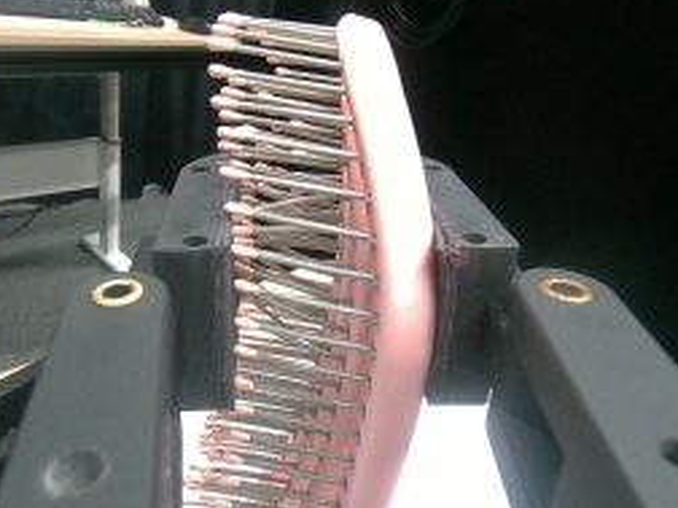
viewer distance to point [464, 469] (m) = 0.365
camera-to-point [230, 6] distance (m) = 2.099
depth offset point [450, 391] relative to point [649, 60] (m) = -0.919
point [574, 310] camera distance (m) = 0.077
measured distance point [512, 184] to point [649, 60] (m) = 0.322
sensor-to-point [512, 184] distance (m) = 1.224
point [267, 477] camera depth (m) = 0.113
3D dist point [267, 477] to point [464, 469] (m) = 0.281
